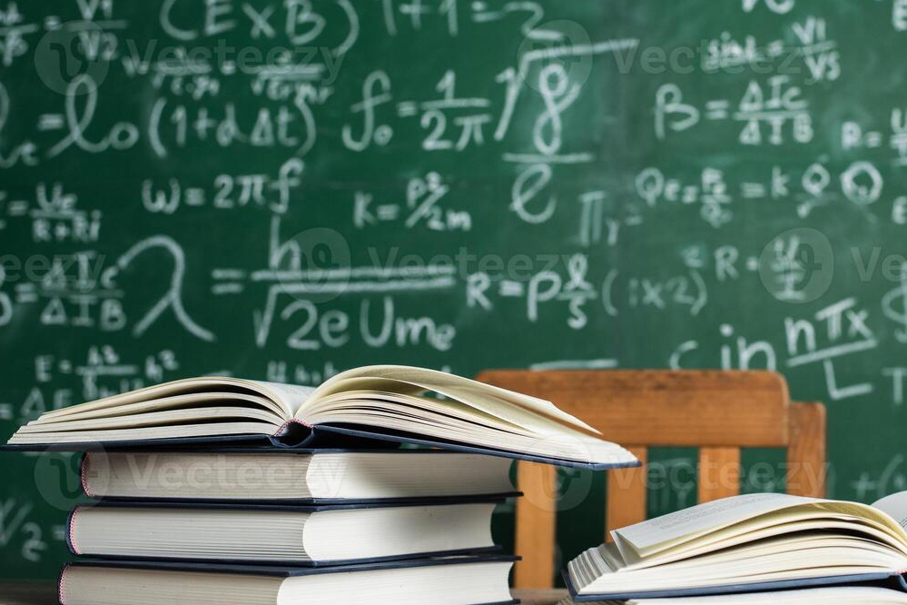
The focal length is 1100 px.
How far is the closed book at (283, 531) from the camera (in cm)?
82.2
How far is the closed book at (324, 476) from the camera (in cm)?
82.3
